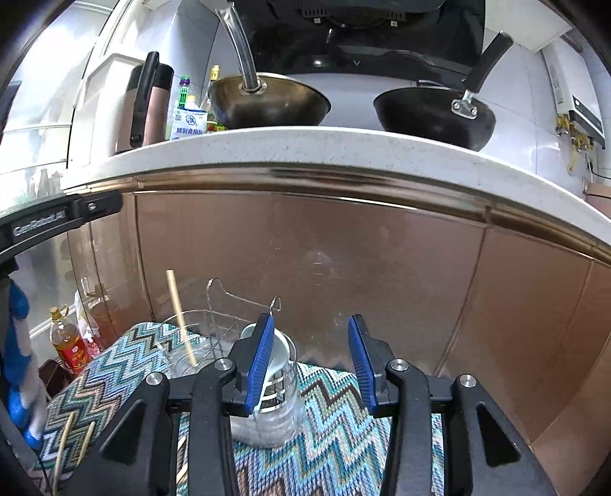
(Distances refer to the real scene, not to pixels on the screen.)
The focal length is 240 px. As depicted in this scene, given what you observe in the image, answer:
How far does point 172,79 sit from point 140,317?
2.018ft

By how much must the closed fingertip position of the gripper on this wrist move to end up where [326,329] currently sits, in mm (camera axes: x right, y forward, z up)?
(21, 198, -63)

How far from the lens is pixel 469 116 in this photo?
32.2cm

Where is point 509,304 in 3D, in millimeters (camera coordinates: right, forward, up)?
(294, 253, -67)

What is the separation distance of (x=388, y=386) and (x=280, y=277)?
0.26 m

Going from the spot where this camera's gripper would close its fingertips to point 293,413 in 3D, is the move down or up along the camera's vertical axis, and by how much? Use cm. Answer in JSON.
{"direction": "down", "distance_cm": 12.0}

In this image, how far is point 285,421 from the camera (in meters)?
0.20

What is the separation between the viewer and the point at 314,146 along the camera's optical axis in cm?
24.6

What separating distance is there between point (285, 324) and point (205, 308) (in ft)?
0.48

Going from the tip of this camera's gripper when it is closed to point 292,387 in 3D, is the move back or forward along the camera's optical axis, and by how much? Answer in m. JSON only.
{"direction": "forward", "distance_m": 0.076}

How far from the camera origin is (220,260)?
1.086ft

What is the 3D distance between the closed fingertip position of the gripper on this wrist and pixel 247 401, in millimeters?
70

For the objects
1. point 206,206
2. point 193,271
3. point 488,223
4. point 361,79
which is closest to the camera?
point 488,223

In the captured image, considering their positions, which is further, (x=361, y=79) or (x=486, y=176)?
(x=361, y=79)

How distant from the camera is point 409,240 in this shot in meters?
0.26

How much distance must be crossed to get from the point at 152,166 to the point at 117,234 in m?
0.20

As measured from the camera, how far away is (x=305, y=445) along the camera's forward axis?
0.21 metres

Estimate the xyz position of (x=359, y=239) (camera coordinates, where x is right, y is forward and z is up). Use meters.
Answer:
(0.058, 0.276, 0.025)

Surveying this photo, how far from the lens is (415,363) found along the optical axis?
315 mm

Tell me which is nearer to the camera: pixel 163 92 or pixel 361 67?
pixel 163 92

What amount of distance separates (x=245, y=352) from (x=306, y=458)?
0.22 m

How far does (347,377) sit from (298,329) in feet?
0.35

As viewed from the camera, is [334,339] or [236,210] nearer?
[236,210]

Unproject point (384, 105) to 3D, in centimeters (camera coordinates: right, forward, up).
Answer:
(17.0, 44.1, 35.7)

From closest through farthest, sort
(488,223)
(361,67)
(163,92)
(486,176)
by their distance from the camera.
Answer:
(486,176) < (488,223) < (163,92) < (361,67)

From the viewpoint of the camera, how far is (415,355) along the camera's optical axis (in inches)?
12.23

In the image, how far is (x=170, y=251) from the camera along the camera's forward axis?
0.35 metres
